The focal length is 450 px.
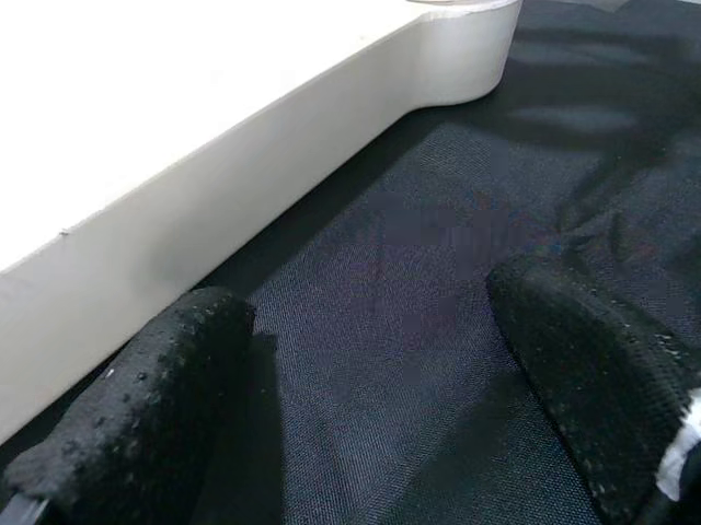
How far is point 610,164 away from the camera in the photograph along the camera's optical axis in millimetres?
149

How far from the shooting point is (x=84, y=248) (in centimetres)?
8.2

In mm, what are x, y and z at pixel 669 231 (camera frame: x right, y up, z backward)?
(95, 10, -129)

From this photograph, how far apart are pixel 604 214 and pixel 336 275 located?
85mm

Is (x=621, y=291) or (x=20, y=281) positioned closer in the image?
(x=20, y=281)

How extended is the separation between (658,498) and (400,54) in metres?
0.129

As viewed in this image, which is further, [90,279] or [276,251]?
[276,251]

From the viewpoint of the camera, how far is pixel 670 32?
0.209 metres

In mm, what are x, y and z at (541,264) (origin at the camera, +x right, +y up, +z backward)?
(37, 0, -86)

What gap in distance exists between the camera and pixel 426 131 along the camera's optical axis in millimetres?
165

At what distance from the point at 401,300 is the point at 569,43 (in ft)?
0.579

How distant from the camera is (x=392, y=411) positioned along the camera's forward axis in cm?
9.6

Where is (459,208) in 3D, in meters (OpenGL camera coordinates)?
(0.034, 0.018, -0.140)

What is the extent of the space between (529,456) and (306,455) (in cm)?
4.5

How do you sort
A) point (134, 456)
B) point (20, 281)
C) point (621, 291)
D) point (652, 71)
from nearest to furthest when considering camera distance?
point (134, 456) → point (20, 281) → point (621, 291) → point (652, 71)

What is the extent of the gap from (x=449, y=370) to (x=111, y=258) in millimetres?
77

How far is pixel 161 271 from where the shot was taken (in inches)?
3.93

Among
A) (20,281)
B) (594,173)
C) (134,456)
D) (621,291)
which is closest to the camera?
(134,456)

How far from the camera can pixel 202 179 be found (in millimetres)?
96

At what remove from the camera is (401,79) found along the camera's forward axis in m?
0.145

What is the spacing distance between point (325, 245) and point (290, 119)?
0.037 meters

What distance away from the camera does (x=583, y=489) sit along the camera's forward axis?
7.8 centimetres

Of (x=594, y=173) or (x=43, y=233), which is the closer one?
(x=43, y=233)
